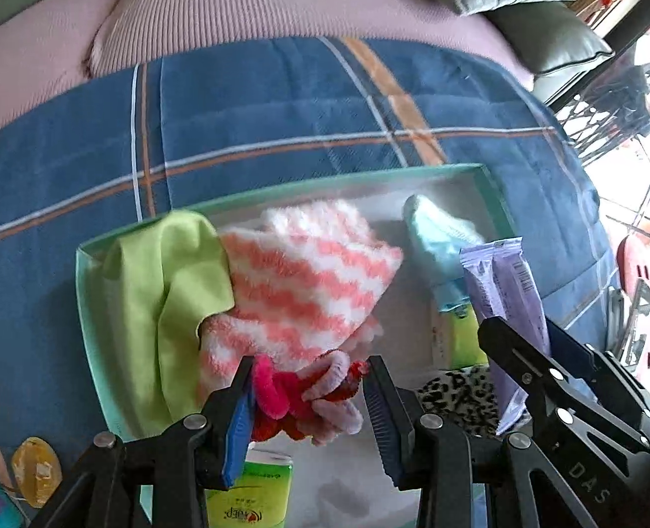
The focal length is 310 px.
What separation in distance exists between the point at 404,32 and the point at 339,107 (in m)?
0.233

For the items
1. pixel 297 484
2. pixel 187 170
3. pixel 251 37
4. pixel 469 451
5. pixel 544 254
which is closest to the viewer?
pixel 469 451

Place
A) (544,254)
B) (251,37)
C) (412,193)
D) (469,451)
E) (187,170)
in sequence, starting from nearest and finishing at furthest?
1. (469,451)
2. (187,170)
3. (412,193)
4. (544,254)
5. (251,37)

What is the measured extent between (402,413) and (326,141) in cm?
19.2

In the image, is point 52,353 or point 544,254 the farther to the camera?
point 544,254

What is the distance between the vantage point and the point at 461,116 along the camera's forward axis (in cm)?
26.1

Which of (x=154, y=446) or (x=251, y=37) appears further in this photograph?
(x=251, y=37)

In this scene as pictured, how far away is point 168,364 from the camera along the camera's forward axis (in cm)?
13.0

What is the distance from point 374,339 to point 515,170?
22.6 cm

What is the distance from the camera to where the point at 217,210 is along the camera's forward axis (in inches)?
6.19

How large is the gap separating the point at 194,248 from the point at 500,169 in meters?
0.269

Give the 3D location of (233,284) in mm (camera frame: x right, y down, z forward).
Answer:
(-43, 10, 139)

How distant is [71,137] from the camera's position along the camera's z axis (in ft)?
0.559

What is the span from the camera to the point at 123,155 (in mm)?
177

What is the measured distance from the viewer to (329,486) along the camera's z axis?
0.151m

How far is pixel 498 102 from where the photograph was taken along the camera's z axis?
0.284 metres

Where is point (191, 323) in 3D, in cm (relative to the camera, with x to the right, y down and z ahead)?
(-5.9, 2.6, 12.4)

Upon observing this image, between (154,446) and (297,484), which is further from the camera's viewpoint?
(297,484)

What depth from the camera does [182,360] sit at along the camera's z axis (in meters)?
0.131

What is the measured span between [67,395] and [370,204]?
9.42 inches

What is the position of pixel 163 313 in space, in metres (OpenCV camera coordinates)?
(-0.073, 0.022, 0.124)

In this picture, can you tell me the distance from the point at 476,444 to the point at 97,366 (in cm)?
17.4

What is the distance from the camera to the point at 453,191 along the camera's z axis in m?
0.226
